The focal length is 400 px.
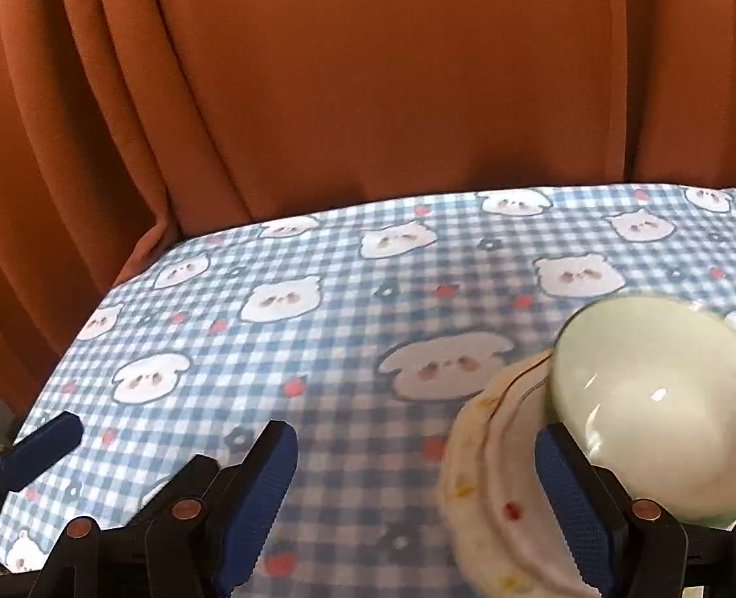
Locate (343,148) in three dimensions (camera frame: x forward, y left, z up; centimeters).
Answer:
(55.9, 3.9, 22.0)

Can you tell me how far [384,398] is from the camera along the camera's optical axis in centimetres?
32.4

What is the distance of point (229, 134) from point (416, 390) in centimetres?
46.6

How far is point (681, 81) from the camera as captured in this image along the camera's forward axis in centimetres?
39.5

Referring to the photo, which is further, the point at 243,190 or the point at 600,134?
the point at 243,190

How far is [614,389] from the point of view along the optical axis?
167 mm

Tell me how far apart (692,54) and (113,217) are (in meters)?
1.013

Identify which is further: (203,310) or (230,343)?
(203,310)

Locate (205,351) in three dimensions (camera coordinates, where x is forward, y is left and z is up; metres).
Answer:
(0.421, 0.183, -0.056)

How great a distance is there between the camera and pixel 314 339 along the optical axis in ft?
1.308

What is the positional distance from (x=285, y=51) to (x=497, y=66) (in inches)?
11.07

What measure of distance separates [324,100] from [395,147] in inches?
4.84

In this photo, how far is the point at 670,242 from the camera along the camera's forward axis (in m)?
0.408

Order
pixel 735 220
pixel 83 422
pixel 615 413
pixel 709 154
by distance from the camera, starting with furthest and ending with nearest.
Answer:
pixel 709 154, pixel 735 220, pixel 83 422, pixel 615 413

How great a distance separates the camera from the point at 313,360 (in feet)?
1.231

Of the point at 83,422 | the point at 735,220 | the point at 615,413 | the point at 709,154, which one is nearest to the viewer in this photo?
the point at 615,413

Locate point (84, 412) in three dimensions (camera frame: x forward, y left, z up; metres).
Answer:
(0.383, 0.349, -0.128)

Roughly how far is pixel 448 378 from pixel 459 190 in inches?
14.05

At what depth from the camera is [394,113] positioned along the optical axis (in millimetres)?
516

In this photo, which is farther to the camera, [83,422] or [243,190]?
[243,190]

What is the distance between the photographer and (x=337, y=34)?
44.4 centimetres

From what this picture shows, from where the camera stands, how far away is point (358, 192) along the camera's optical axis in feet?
1.993

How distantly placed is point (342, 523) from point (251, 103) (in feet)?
1.743
